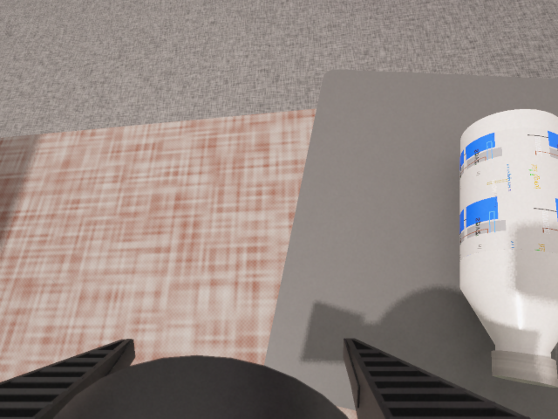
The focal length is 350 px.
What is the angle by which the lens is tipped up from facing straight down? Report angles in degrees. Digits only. 26
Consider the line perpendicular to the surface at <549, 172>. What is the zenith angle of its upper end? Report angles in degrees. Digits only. 14
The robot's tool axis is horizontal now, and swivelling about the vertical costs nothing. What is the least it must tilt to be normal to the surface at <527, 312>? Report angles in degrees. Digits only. 57
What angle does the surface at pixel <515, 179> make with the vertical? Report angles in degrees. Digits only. 71
